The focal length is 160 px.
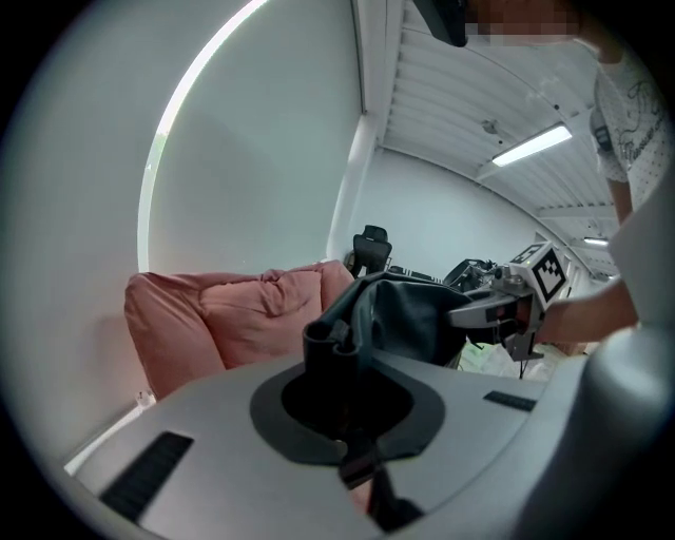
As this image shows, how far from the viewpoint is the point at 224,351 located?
0.24 meters

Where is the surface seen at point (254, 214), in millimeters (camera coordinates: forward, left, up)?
(571, 334, 217)

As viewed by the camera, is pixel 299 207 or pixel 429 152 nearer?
pixel 299 207

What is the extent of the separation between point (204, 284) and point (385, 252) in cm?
180.9

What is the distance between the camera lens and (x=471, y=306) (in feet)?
0.52

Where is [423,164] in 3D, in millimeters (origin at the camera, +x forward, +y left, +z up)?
(2432, -1563, 1953)

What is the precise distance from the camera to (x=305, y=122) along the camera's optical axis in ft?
2.08

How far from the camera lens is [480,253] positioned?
2.63 m

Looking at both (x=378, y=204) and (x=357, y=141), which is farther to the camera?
(x=378, y=204)

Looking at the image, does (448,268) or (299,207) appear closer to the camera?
(299,207)

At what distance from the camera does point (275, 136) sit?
1.637ft

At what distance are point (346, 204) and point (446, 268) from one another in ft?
7.69

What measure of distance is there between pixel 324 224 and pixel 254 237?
0.98 m

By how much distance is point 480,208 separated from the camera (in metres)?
2.46

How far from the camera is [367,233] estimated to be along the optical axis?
1943 mm

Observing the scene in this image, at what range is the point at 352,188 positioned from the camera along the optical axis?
176.6 cm

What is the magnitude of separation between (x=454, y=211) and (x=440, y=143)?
125.0 centimetres

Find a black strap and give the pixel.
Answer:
[348,307]
